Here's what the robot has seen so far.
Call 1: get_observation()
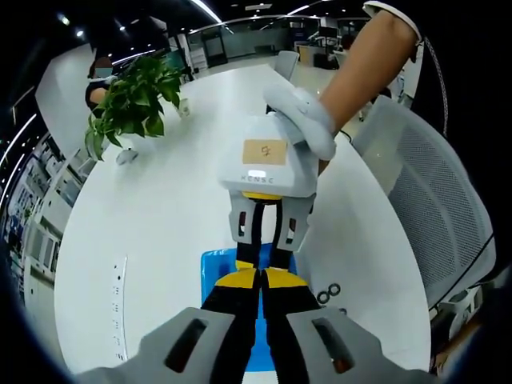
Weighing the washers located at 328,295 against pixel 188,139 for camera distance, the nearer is the washers located at 328,295.
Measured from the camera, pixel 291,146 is 3.8in away.
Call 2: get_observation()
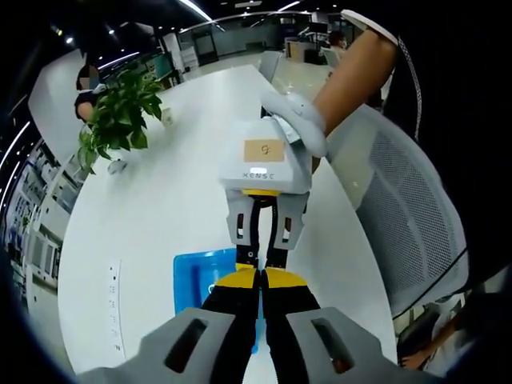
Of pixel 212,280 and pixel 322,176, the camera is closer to pixel 212,280.
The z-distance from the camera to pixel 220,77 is 42.4in.
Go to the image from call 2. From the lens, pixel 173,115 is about 28.9in away.
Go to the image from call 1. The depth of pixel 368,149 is 14.1in.
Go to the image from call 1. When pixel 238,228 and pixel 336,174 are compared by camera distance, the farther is pixel 336,174.
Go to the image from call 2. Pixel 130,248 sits 12.5in from the camera.
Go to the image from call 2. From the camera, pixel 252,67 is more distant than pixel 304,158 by 41.1in.
